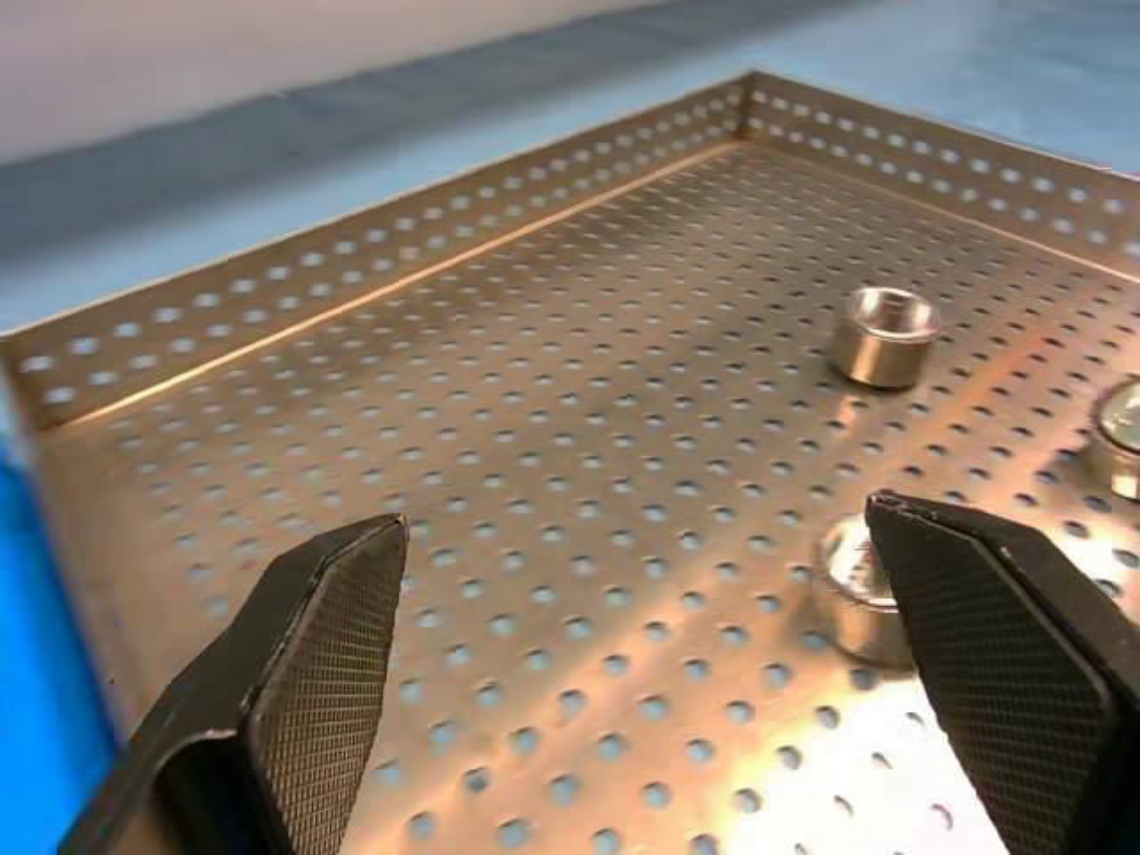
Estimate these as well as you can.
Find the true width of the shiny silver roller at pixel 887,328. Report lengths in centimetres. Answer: About 3 centimetres, judging by the image.
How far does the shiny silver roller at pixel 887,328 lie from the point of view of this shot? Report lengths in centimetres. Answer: It's 28 centimetres away.
